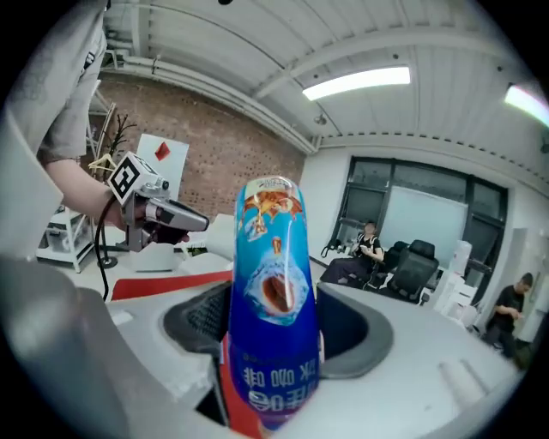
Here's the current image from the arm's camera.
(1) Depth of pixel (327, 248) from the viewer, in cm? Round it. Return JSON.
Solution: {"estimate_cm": 272}
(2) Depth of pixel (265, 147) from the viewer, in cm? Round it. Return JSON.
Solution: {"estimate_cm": 243}
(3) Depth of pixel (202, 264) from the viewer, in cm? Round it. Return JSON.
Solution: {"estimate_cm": 113}
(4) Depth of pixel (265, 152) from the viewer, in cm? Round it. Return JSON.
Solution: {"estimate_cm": 247}
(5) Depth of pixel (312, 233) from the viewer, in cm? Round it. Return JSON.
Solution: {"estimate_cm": 301}
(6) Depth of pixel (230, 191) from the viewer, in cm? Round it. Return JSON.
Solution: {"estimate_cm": 225}
